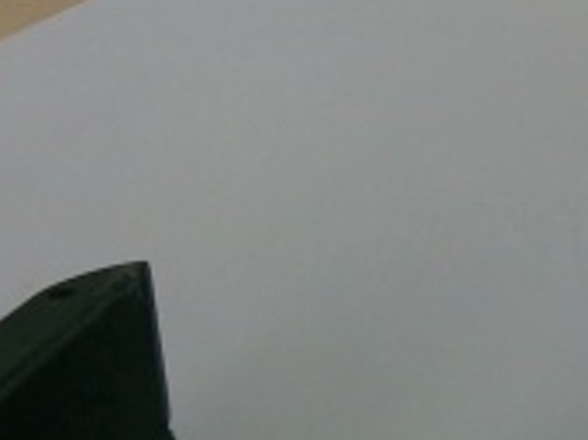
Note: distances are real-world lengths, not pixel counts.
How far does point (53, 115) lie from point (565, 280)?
222 mm

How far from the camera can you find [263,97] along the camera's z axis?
1.062 feet

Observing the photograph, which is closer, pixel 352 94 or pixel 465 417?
pixel 465 417

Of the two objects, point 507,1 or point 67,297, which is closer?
point 67,297

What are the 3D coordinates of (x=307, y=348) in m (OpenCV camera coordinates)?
(0.005, 0.038, 0.225)

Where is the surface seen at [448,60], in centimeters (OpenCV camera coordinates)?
(6.8, -7.0, 32.1)

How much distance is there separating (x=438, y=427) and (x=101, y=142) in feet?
0.611

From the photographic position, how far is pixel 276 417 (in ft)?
0.689

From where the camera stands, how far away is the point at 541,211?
0.246 metres

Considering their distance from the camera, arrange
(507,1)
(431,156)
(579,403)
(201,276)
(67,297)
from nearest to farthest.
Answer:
1. (67,297)
2. (579,403)
3. (201,276)
4. (431,156)
5. (507,1)

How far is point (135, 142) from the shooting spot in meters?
0.314

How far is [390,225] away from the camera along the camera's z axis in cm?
25.5

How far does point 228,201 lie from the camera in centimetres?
27.9

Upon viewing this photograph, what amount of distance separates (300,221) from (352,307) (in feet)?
0.144

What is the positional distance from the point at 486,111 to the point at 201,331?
140 mm

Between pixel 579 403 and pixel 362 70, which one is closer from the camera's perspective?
pixel 579 403

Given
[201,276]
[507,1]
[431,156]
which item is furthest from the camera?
[507,1]

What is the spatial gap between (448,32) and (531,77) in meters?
0.053

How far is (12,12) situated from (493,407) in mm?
362

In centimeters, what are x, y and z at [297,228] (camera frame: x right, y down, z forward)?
(0.2, 0.3, 26.3)

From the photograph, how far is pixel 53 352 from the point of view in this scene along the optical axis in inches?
3.01

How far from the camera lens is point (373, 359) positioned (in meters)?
0.217

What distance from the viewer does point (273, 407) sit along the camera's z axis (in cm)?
21.3
